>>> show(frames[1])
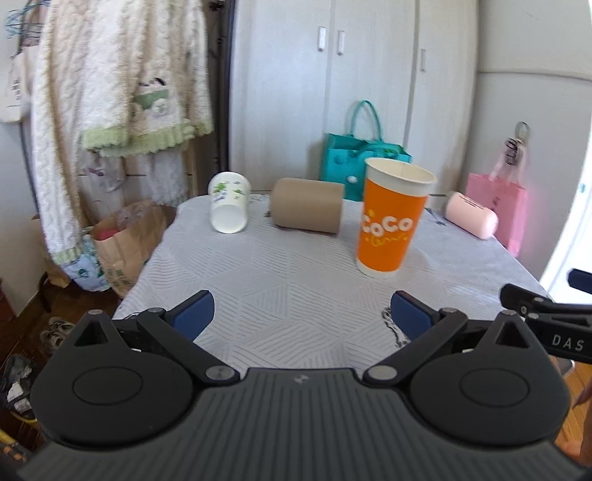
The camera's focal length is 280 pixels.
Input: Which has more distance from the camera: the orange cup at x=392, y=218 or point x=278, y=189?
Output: Point x=278, y=189
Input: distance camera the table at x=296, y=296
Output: About 11.4 in
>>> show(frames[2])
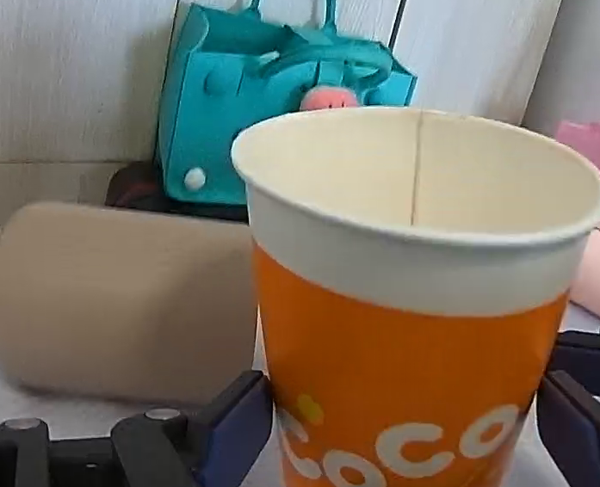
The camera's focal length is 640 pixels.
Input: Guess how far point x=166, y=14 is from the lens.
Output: About 31.5 in
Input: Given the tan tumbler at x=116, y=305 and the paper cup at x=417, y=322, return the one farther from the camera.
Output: The tan tumbler
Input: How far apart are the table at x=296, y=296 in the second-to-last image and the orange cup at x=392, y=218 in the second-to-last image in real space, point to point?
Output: About 5.2 in
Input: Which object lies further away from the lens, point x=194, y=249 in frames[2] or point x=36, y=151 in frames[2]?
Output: Point x=36, y=151 in frames[2]
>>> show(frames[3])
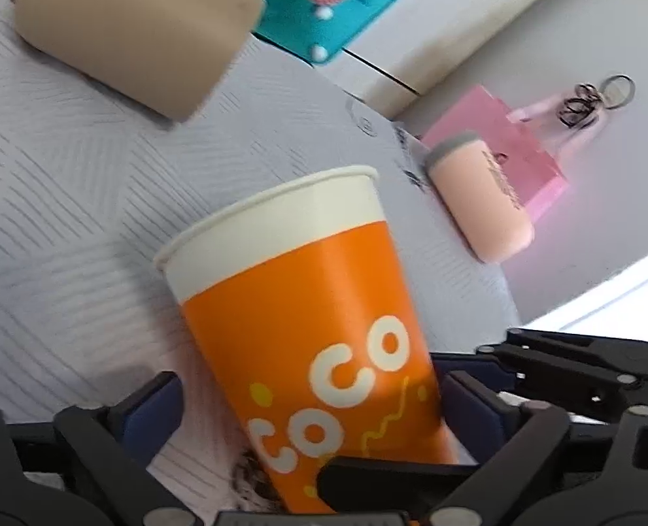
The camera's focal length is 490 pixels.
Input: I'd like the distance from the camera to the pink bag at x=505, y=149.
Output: About 35.3 in
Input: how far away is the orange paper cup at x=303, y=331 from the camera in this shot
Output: About 5.0 in
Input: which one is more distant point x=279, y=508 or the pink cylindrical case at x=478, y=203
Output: The pink cylindrical case at x=478, y=203
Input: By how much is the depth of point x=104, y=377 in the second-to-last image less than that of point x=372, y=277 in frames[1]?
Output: 3.8 in
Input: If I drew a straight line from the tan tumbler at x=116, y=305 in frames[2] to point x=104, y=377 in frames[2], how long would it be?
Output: About 1.3 in
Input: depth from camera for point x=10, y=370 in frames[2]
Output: About 9.0 in
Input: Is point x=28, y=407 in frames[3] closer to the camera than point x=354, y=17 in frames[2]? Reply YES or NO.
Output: YES
